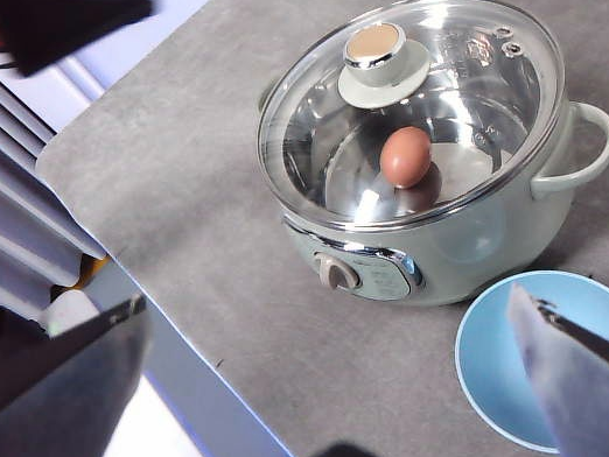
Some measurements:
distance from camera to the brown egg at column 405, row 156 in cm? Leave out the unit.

42.2

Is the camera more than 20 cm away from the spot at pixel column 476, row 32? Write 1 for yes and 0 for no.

1

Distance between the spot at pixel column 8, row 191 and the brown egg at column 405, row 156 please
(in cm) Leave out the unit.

145.3

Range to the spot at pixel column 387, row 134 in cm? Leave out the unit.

48.7

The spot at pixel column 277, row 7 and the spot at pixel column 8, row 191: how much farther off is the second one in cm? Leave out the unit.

74.2

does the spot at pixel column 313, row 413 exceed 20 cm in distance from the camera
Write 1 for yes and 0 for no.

1

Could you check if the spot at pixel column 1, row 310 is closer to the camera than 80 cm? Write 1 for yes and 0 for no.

1

